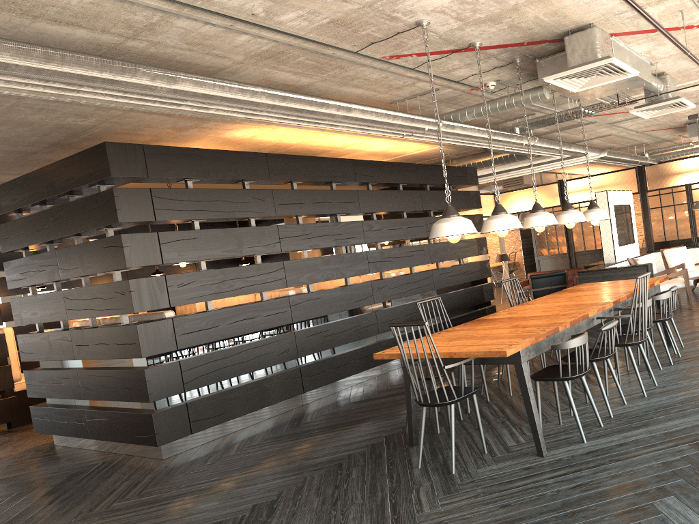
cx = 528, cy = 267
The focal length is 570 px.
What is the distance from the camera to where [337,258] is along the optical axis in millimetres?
6719

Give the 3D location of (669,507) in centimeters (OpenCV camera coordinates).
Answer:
(72, 123, 291)

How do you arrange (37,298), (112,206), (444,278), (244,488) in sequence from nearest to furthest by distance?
(244,488), (112,206), (37,298), (444,278)

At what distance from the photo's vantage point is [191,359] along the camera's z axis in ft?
16.9

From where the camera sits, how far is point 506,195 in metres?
14.5

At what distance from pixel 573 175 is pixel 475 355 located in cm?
1328

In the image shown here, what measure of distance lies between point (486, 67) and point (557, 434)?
335 cm

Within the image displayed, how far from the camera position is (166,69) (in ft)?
11.4

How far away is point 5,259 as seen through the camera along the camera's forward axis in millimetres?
8562

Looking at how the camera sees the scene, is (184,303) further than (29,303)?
No

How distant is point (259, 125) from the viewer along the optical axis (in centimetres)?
625

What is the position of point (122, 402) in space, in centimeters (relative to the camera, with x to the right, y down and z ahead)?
(-369, 122, 516)

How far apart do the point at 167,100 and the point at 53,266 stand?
2.84 metres

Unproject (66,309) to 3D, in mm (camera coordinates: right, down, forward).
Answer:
(-4381, 395, 5374)

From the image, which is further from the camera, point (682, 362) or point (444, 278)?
point (444, 278)

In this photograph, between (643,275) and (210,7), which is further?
(643,275)

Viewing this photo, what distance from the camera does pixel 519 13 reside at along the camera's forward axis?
13.6 ft

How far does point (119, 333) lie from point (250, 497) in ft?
7.37

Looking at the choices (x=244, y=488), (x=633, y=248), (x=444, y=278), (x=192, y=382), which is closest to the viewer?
(x=244, y=488)

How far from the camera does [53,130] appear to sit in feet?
17.7

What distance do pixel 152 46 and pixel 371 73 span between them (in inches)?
65.2

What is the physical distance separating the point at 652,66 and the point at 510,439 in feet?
13.6

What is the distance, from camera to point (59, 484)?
15.2ft
